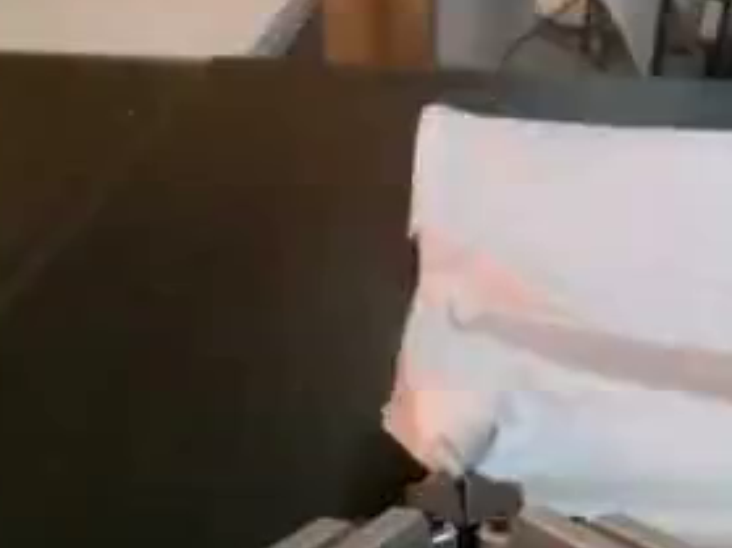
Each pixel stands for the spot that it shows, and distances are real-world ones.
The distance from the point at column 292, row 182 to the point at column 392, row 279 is 11 centimeters.
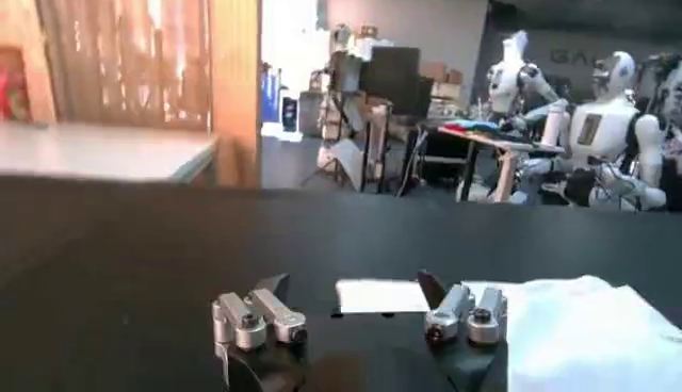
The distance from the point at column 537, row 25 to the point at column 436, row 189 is 458 centimeters.
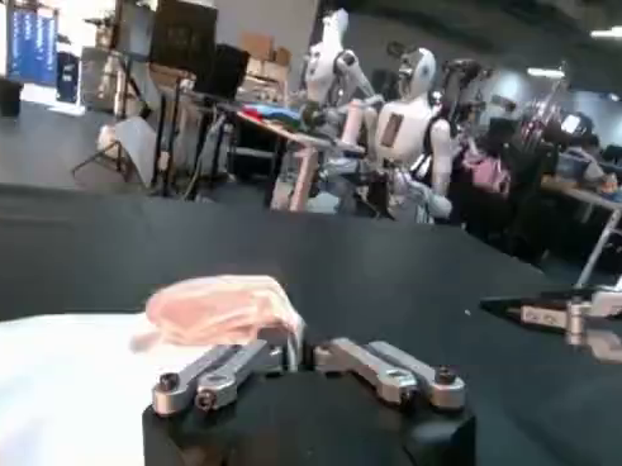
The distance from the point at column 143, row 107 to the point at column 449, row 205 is 298 centimeters.
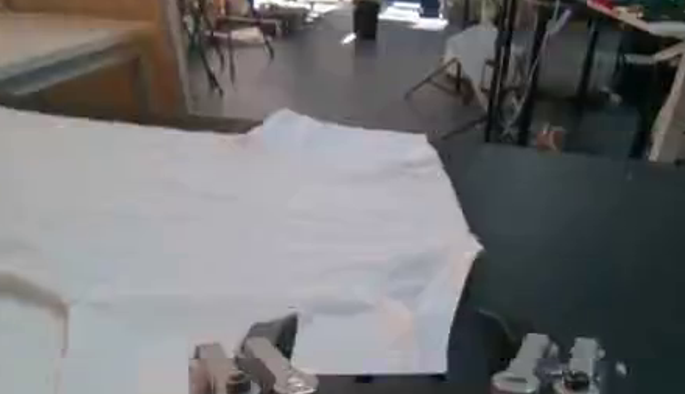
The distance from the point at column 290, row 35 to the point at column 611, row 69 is 307 centimeters.
